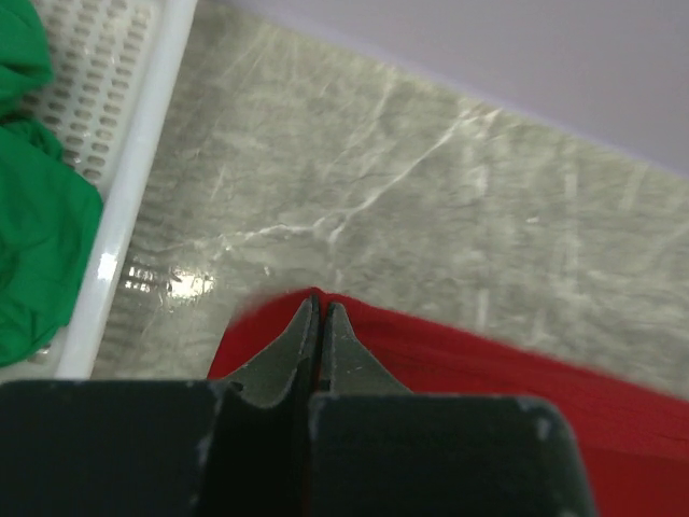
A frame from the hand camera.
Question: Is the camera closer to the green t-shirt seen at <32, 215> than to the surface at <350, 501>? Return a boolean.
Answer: False

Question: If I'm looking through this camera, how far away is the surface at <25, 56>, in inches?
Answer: About 9.2 inches from the camera.

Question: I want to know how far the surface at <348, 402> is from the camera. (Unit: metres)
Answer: 0.033 metres from the camera.

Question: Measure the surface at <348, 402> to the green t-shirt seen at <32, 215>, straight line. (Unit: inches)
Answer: Estimated: 10.3 inches.

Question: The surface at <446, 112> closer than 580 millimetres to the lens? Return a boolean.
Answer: True

